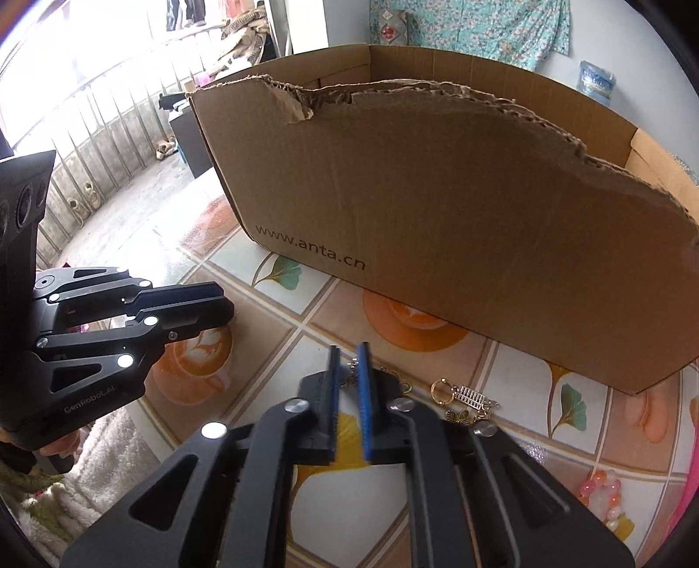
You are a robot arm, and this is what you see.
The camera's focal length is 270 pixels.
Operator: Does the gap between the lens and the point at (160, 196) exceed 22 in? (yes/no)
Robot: Yes.
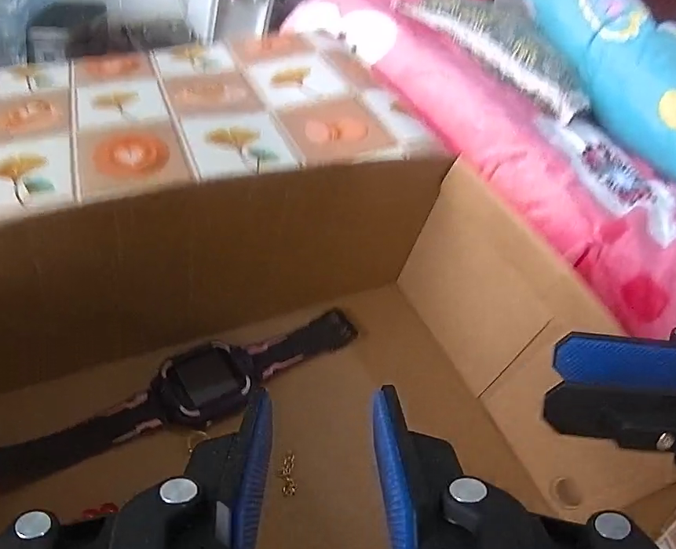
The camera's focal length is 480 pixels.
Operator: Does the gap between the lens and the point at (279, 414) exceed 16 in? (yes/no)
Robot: No.
